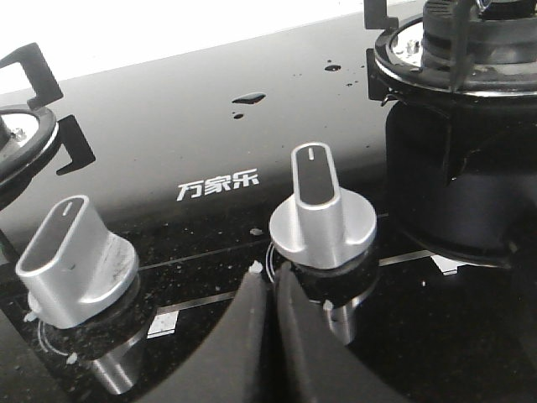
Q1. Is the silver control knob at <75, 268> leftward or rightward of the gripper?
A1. Relative to my fingers, the silver control knob at <75, 268> is on my left.

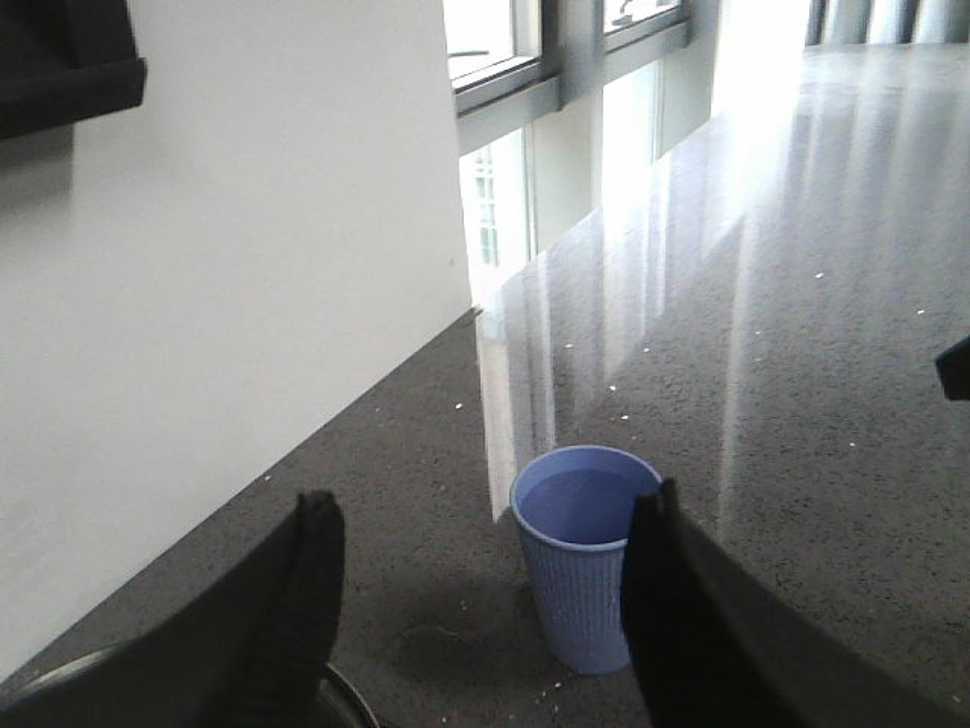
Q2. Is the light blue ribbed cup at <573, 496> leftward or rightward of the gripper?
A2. Relative to my fingers, the light blue ribbed cup is on my right.

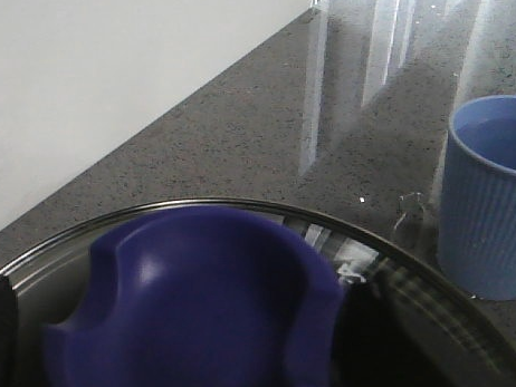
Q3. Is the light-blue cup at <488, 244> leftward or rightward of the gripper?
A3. Relative to my fingers, the light-blue cup is on my right.

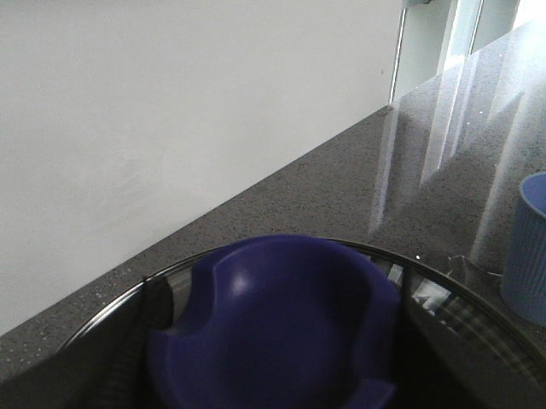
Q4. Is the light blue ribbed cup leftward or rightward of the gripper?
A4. Relative to my fingers, the light blue ribbed cup is on my right.

